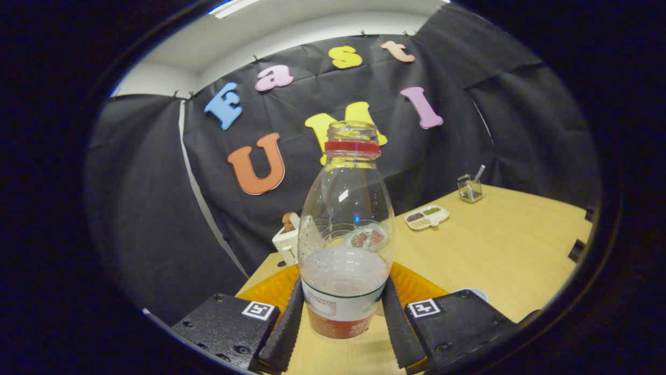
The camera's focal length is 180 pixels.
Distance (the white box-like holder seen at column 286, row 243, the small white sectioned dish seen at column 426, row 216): 52.8cm
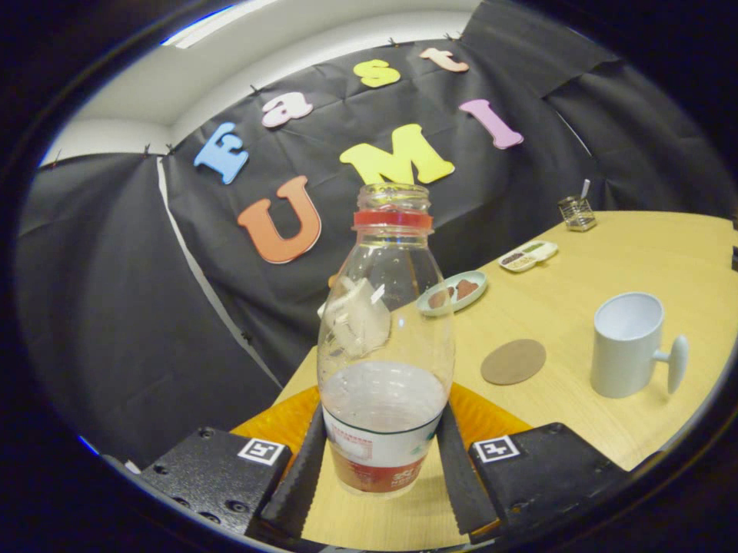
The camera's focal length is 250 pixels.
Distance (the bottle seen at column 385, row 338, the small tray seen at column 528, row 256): 70.9cm
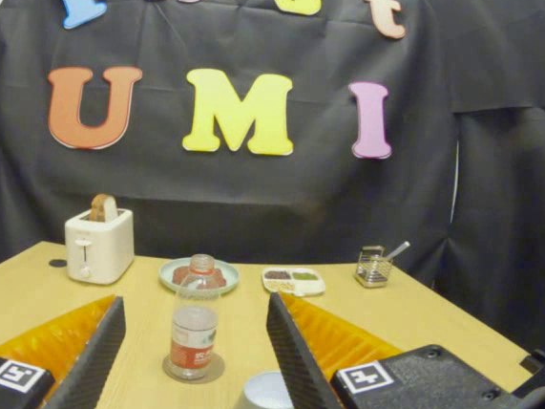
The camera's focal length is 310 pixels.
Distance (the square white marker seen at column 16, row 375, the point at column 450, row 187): 140.3cm
